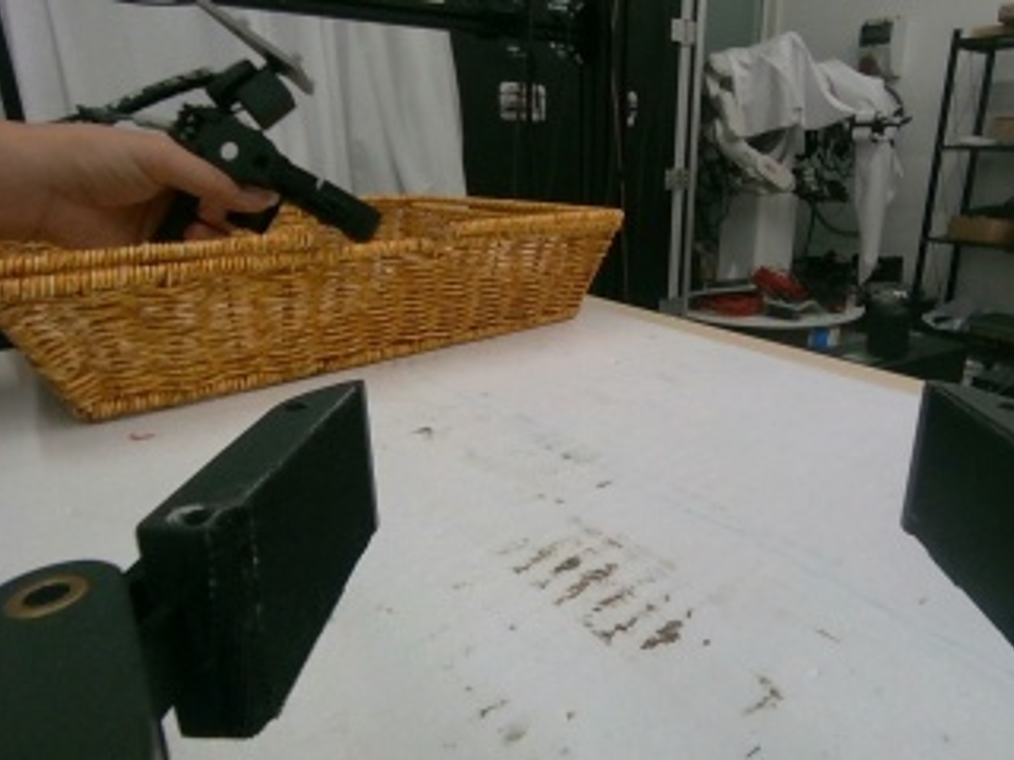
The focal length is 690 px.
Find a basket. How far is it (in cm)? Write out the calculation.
Position in the image: (299, 302)
Edge pixels: (9, 334), (598, 267)
Size in pixels = sqrt((598 - 9)**2 + (334 - 267)**2) = 593 px
Physical size ~ 36.1 cm
Distance from the camera = focal length * physical size / size in pixels = 690 * 36.1 / 593 = 42.0 cm
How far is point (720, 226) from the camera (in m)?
2.840
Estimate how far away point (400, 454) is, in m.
0.313
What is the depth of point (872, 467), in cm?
30.0
